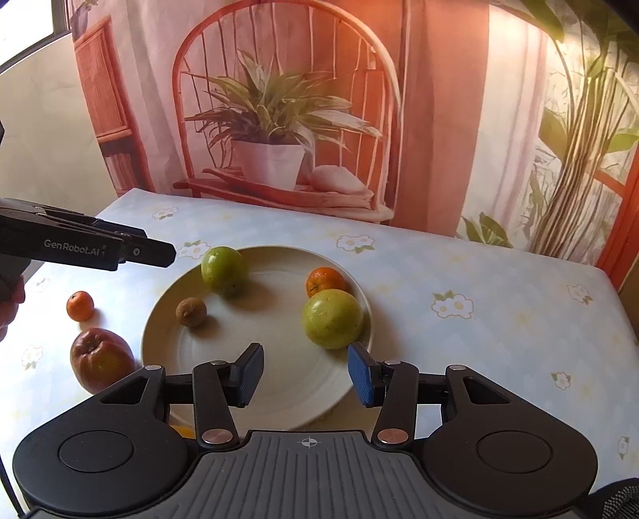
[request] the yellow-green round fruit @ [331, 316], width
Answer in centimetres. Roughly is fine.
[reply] 5 cm
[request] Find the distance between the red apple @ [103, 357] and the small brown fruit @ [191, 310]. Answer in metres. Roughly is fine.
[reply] 0.09 m
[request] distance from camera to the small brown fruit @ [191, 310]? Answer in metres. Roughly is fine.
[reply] 0.25 m
